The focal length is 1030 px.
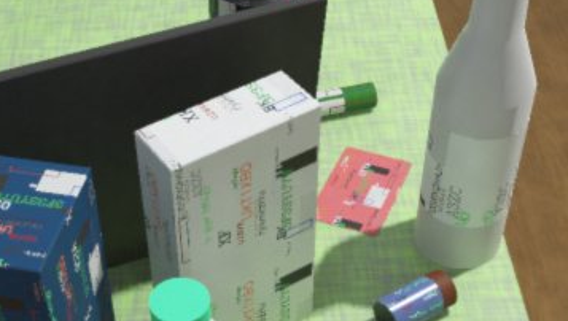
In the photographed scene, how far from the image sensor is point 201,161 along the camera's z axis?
539 mm

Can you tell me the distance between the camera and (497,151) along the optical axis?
652 millimetres

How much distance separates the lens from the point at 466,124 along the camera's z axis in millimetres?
640

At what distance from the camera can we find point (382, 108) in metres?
0.853

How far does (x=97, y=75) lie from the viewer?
0.581 m

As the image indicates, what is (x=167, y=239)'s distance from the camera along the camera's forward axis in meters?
0.575

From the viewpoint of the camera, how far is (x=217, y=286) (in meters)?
0.608

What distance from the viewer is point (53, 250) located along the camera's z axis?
1.574ft

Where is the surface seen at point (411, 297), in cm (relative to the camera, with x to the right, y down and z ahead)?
(8.1, 8.8, 66.5)

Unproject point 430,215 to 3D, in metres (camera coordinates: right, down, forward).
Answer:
(0.098, 0.037, 0.703)

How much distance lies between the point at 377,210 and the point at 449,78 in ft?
0.505

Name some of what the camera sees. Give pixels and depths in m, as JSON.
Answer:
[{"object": "box", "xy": [237, 204], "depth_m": 0.576}, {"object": "battery", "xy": [414, 302], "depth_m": 0.664}, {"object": "card", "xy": [361, 191], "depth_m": 0.777}]
